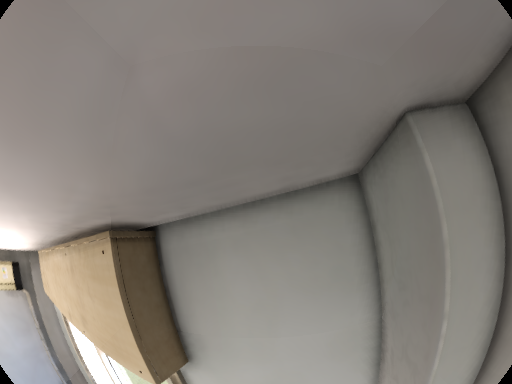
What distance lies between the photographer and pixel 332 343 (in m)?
0.227

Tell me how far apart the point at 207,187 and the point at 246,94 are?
0.128 meters

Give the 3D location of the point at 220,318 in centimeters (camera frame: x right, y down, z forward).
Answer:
(-6.8, 24.3, 29.6)

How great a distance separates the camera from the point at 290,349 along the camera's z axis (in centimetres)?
24.7

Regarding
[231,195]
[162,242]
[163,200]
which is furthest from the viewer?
[162,242]

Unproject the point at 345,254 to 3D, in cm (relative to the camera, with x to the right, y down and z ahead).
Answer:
(13.7, 9.6, 25.2)

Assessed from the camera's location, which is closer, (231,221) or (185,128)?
(185,128)

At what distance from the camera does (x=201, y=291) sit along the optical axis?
1.038ft

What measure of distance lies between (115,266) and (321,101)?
37.8cm

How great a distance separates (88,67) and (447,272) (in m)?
0.204

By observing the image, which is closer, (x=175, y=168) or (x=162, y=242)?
(x=175, y=168)

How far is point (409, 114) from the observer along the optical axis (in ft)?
0.295

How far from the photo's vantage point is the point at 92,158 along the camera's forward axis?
0.077 m

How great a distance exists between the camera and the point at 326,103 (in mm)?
83

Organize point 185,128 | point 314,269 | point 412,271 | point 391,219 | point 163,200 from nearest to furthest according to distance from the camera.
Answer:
1. point 185,128
2. point 412,271
3. point 391,219
4. point 163,200
5. point 314,269

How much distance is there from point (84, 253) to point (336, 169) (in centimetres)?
55.3

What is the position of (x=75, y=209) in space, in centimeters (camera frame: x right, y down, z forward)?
(-21.3, 2.1, 14.6)

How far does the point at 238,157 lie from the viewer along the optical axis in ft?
0.427

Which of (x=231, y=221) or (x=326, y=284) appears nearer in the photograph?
(x=326, y=284)

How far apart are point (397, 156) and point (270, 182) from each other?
139 mm

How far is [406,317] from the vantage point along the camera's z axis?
0.122 meters

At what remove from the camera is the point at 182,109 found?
0.069m

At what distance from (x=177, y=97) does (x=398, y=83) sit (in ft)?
0.352
